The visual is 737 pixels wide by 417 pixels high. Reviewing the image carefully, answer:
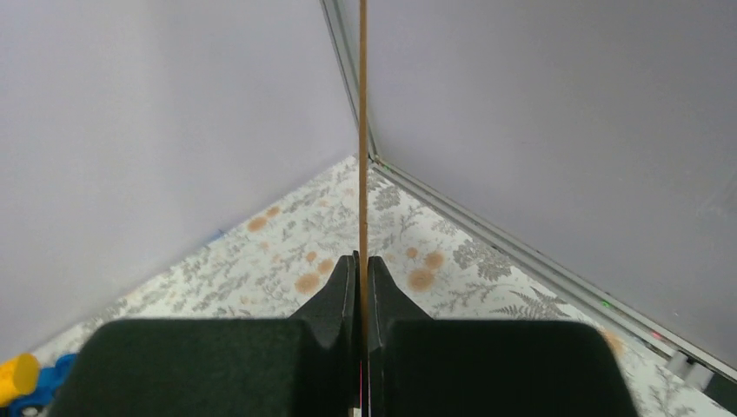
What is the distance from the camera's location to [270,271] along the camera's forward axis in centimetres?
63.7

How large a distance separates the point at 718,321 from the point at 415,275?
35.0 centimetres

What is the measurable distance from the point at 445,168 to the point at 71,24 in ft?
1.867

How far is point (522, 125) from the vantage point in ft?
1.529

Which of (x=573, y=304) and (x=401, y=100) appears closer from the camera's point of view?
(x=573, y=304)

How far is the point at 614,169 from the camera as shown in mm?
400

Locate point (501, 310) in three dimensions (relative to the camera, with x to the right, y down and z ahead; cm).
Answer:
(17.4, 13.0, 49.3)

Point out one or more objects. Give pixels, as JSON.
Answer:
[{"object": "board", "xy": [362, 130]}]

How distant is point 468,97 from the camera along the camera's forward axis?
514mm

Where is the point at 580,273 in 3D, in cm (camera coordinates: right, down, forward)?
(29.5, 8.5, 51.9)

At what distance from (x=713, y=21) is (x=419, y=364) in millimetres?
377

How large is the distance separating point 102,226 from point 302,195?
34.6 cm

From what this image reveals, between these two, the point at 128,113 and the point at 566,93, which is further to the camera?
the point at 128,113

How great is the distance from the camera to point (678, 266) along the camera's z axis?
0.404 meters

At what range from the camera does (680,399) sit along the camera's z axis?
380 mm

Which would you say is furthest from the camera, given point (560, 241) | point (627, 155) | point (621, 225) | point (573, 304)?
point (560, 241)

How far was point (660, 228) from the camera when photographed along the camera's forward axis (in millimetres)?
396

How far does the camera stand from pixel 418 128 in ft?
2.137
